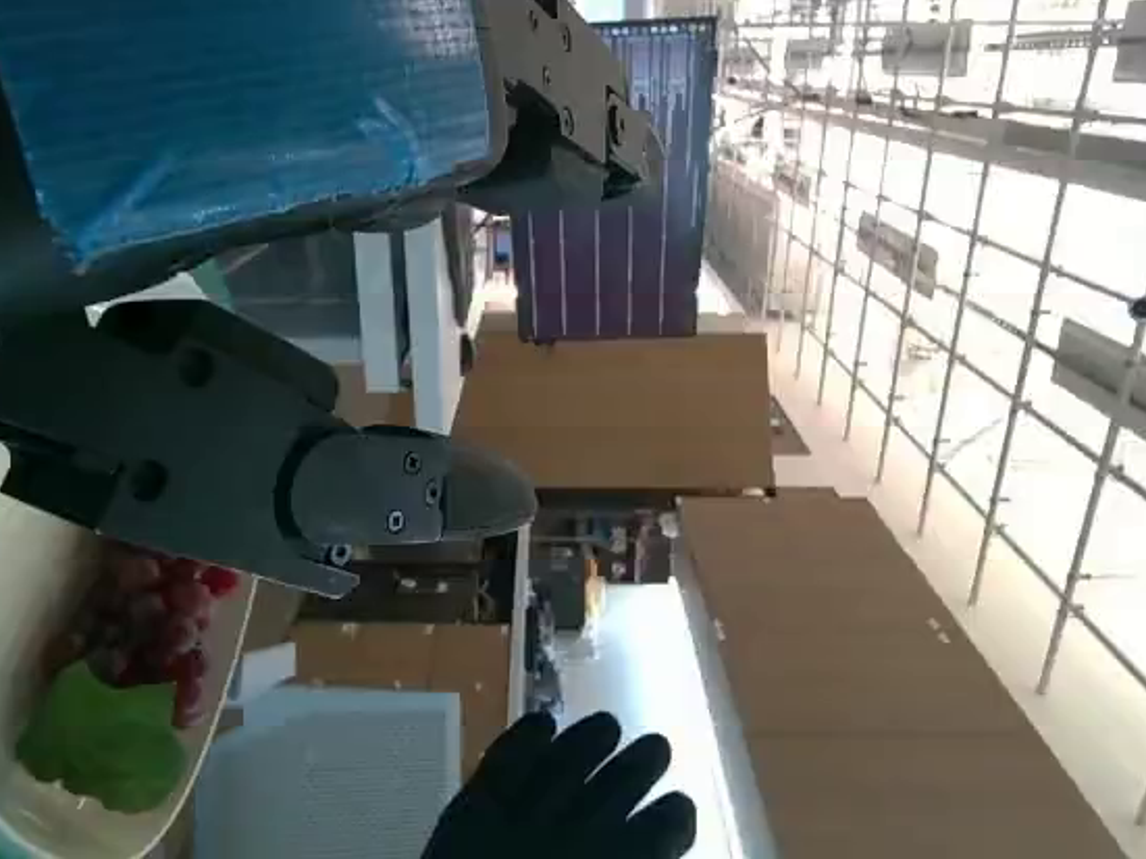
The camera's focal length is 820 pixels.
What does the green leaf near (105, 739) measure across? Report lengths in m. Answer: 0.069 m
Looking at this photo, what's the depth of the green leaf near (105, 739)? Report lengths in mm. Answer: 353 mm
